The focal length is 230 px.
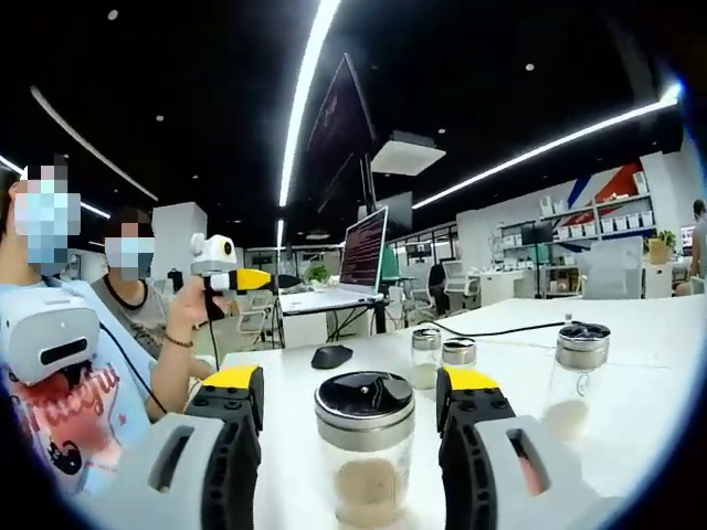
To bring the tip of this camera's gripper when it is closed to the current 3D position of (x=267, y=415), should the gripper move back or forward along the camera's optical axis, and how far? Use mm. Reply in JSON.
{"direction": "forward", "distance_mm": 121}

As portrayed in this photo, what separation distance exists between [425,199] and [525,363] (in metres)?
4.86

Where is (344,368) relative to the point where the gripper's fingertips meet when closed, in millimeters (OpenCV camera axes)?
(-24, 144, 291)

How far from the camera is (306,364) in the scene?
1.456 feet

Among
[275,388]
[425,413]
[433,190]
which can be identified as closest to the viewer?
[425,413]

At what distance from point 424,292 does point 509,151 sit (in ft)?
9.57

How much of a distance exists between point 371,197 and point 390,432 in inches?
30.85

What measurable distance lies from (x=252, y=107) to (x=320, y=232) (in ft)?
11.70

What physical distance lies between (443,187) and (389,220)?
316.5 cm

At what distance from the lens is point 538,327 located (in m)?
0.35

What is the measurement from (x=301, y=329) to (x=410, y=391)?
197.0 cm

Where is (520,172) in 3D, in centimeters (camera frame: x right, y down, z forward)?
(349.0, -189.0, 357.9)

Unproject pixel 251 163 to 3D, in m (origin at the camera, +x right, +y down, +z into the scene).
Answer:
(-1.592, -1.613, 3.246)

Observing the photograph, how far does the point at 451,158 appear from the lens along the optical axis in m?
3.39

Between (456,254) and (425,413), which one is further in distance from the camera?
(456,254)

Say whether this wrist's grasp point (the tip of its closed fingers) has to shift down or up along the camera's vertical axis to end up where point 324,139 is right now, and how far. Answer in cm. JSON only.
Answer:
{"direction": "up", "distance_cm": 51.8}

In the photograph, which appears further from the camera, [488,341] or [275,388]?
[488,341]

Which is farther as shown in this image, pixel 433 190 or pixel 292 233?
pixel 292 233

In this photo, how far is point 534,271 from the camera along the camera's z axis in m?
3.17

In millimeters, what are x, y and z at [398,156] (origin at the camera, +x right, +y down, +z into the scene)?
(660, -1514, 2962)

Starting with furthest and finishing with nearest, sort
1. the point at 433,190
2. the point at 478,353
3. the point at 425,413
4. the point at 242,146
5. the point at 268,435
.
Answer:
the point at 433,190, the point at 242,146, the point at 478,353, the point at 425,413, the point at 268,435

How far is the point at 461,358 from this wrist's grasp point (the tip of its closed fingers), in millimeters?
170

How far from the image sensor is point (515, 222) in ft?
14.12

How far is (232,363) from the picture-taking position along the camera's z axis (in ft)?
1.42

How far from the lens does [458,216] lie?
5699 mm

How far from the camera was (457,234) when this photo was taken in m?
5.73

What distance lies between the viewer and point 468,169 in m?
3.70
